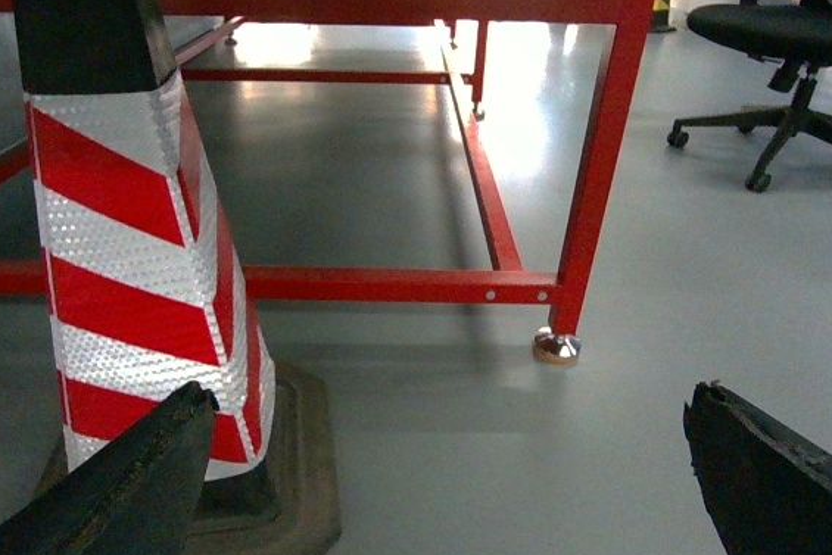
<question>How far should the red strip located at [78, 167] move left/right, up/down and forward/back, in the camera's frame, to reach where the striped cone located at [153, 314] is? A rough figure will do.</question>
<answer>4 cm to the right, 13 cm down and 7 cm forward</answer>
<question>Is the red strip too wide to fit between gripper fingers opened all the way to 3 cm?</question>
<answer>yep</answer>
